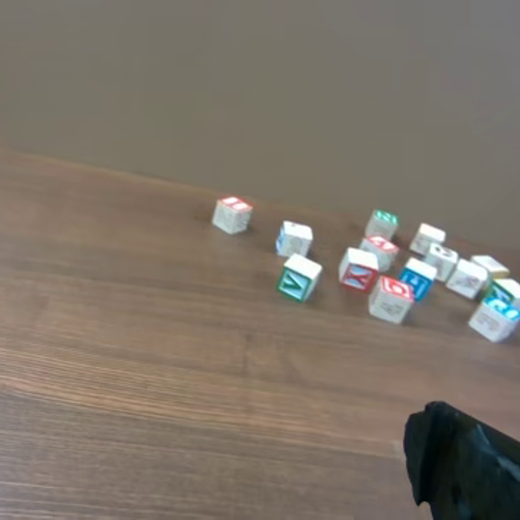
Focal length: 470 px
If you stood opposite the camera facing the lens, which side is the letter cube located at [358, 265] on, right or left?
left

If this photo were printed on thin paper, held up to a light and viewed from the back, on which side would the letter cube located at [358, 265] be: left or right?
left

